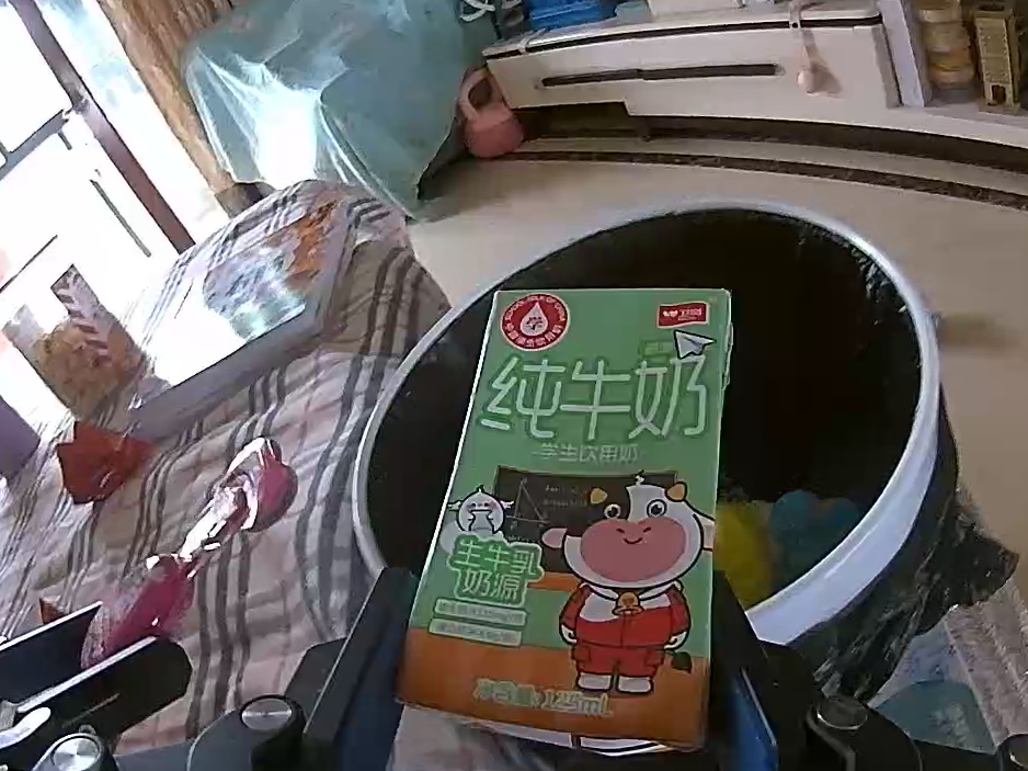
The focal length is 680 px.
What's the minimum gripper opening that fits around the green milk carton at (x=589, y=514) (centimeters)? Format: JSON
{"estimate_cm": 4.5}
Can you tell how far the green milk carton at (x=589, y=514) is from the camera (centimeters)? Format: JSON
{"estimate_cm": 10.7}
